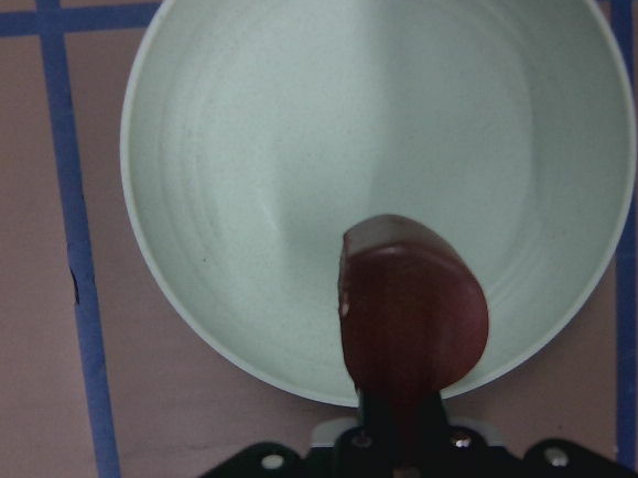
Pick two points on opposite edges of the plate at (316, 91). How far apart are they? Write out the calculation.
Real size ≈ 20.0 cm
Edge pixels: (122, 177), (633, 177)
Size in pixels = 633 − 122 = 511 px
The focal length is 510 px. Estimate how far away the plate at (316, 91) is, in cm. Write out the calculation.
Distance = focal length × real size ÷ size in pixels = 510 × 20.0 ÷ 511 = 20.0 cm
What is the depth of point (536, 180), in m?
0.218
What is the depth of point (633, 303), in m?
0.235
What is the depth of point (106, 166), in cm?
21.4
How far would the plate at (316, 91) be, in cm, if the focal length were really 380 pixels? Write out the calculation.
Distance = focal length × real size ÷ size in pixels = 380 × 20.0 ÷ 511 = 14.9 cm
